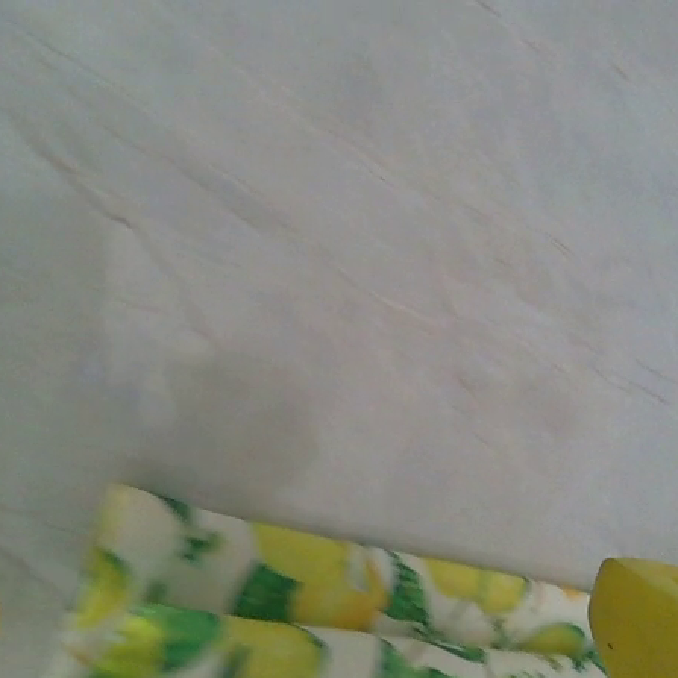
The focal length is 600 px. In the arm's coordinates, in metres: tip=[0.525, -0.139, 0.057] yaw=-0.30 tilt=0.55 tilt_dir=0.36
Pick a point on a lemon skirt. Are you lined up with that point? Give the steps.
Lemon skirt: at (210, 621)
Spot straight below the gripper: (236, 536)
Offset right in the image ≈ -0.010 m
Offset up in the image ≈ -0.009 m
Image right, in the arm's axes = (cos(yaw), sin(yaw)) = (cos(-0.30), sin(-0.30)) = (0.955, -0.296)
Image up, in the arm's axes = (-sin(yaw), cos(yaw)) = (0.296, 0.955)
Move = offset right * image right + offset up * image up = -0.010 * (0.955, -0.296) + (-0.009) * (0.296, 0.955) = (-0.012, -0.006) m
Goal = tip + move = (0.525, -0.139) + (-0.012, -0.006) = (0.513, -0.145) m
Length of the move = sqrt((-0.012)^2 + (-0.006)^2) = 0.013 m
Lined up (within 0.02 m)? 0.013 < 0.02, so yes
